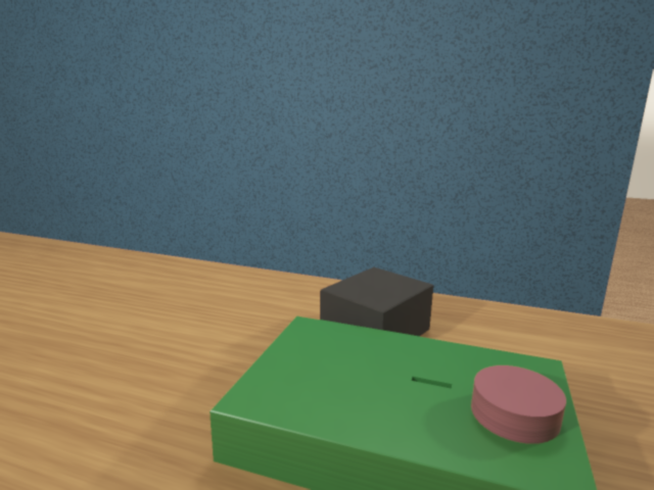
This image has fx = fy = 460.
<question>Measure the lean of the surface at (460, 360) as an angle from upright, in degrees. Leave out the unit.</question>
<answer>90</answer>
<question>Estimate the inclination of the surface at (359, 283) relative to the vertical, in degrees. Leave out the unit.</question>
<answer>90</answer>
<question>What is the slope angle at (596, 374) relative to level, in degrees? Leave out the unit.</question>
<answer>0</answer>
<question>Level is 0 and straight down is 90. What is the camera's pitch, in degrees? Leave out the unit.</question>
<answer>17</answer>
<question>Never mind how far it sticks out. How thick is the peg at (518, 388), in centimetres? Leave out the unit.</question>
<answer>4</answer>
